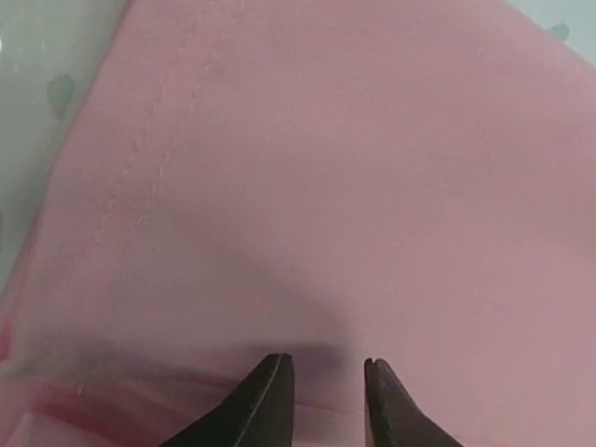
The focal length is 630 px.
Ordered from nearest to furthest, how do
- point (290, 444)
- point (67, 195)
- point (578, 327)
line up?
point (67, 195), point (290, 444), point (578, 327)

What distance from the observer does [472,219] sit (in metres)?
0.17

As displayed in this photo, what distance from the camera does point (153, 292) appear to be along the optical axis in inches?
5.85

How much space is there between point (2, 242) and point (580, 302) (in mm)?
158

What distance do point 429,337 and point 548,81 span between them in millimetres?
78

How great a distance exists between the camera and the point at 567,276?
18.5 centimetres

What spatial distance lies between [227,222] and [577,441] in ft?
0.45

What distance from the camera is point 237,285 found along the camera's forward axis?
156mm

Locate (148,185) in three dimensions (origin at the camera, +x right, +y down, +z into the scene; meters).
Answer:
(-0.033, -0.008, 0.145)

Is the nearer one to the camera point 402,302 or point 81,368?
point 81,368

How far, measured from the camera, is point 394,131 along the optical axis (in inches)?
6.33

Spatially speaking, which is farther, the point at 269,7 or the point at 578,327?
the point at 578,327

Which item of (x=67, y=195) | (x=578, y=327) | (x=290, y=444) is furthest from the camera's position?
(x=578, y=327)

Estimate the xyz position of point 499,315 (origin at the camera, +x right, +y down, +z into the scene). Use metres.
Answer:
(0.059, 0.027, 0.180)

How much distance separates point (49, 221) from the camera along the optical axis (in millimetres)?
136

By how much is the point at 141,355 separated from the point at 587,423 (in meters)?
0.14

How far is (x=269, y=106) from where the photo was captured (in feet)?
0.49

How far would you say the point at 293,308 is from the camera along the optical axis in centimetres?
16.2

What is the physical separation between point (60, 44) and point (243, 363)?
0.08 m

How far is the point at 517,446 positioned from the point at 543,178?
84 millimetres

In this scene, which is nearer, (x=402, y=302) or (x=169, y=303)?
(x=169, y=303)

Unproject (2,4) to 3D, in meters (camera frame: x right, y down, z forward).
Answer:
(-0.056, -0.042, 0.129)

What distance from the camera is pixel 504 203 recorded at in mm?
174
